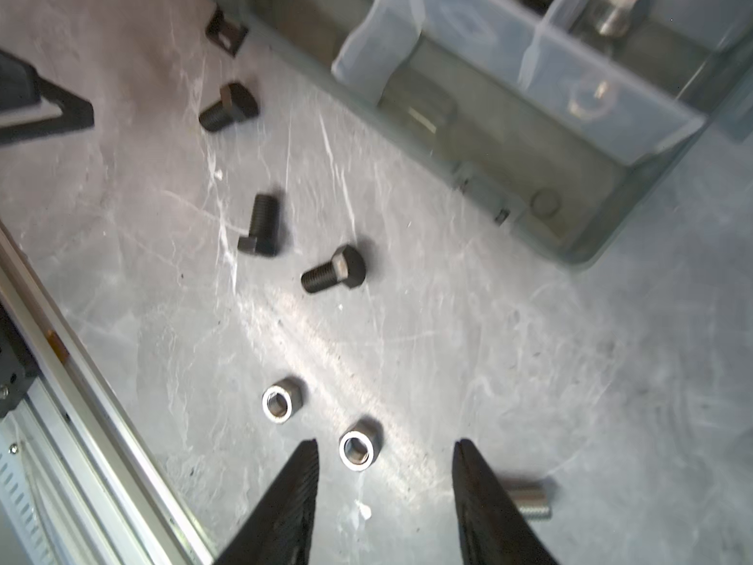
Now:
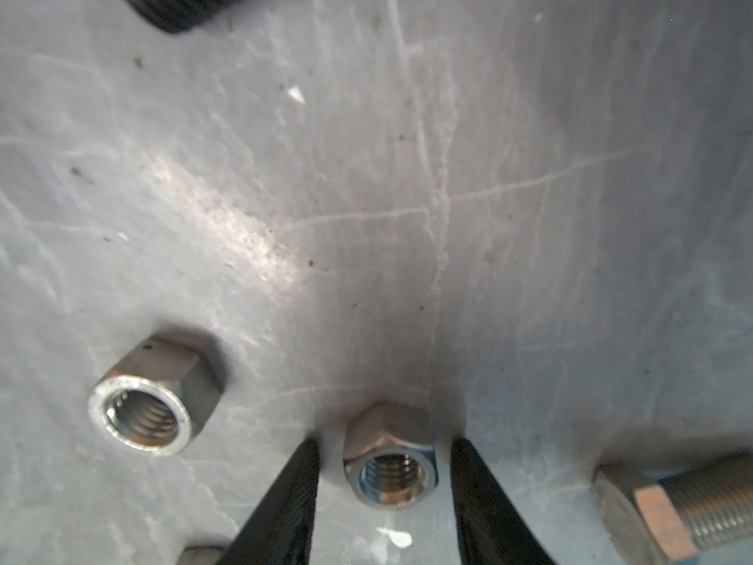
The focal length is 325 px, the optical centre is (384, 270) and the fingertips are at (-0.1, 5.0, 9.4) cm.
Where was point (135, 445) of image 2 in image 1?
[271, 416]
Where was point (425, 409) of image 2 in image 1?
[375, 428]
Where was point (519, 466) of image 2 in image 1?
[419, 472]
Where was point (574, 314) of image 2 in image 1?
[432, 391]
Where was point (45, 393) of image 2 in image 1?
[245, 397]
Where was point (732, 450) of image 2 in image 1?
[528, 483]
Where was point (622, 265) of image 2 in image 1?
[447, 372]
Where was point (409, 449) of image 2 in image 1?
[363, 437]
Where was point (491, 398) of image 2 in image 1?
[404, 428]
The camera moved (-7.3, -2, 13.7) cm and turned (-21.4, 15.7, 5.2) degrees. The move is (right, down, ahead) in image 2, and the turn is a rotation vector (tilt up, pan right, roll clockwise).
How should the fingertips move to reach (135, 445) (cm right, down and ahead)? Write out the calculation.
Match in image 1: (271, 416)
Lens distortion: small, but non-square pixels can throw off triangulation
Depth ≈ 7.9 cm
Right of the camera ≈ -6.0 cm
Down from the camera ≈ 4.0 cm
Offset = (right, down, depth) − fingertips = (-6.0, 4.0, 7.9) − (-0.1, 5.0, 9.4) = (-5.9, -1.0, -1.5) cm
Between the fingers? no
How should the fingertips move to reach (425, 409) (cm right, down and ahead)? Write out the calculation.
Match in image 1: (375, 428)
Lens distortion: small
Corrected for the turn = (375, 428) rotated by (21.4, -15.7, -5.2) degrees = (296, 303)
Disparity in x = 296 − 425 = -129 px
Pixels from centre = 296 − 384 = -88 px
Depth = (focal length × move right − pixels from centre × move ahead) / disparity = (325 × (-7.3) − (-88) × 13.7) / (-129) = (-2372.5 − (-1205.6)) / (-129) = -1166.9 / (-129) = 9.0 cm
Right of the camera ≈ 1.1 cm
Down from the camera ≈ 3.6 cm
Offset = (right, down, depth) − fingertips = (1.1, 3.6, 9.0) − (-0.1, 5.0, 9.4) = (1.2, -1.4, -0.4) cm
Between the fingers? maybe
